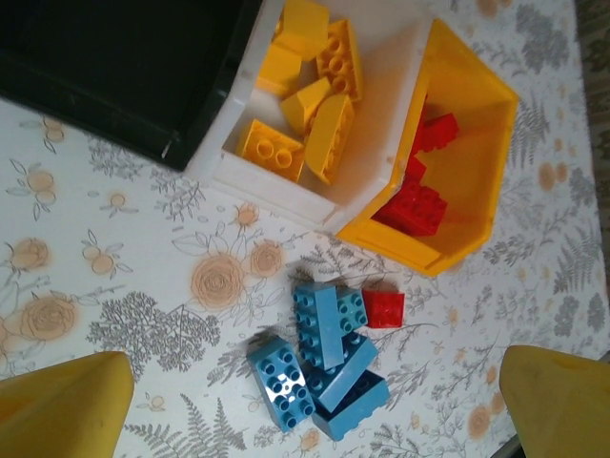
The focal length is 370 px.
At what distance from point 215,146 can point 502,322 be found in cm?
41.0

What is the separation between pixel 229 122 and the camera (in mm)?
211

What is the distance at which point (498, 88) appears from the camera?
0.323 m

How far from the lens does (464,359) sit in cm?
41.8

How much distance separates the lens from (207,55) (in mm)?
259

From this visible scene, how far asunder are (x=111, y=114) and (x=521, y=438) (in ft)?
0.762

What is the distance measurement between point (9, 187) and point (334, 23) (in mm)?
253

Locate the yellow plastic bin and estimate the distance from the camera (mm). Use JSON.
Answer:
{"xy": [477, 105], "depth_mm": 347}

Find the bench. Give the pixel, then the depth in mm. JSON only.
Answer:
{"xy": [114, 248], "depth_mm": 242}

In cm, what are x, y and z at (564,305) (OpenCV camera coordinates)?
(36.9, 10.9, 52.8)

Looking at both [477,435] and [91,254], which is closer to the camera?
[91,254]

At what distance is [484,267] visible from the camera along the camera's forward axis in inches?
17.16

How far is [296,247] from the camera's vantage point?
12.21 inches

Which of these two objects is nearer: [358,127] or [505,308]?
[358,127]

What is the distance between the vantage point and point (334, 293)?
0.291m

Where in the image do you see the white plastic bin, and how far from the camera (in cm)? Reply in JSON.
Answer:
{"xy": [286, 196], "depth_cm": 26.0}

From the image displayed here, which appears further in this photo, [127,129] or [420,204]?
[420,204]

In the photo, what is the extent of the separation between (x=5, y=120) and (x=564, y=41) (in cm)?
66.1

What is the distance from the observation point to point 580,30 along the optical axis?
0.552m

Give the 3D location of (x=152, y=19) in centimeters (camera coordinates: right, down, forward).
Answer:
(-10.6, -14.3, 25.0)
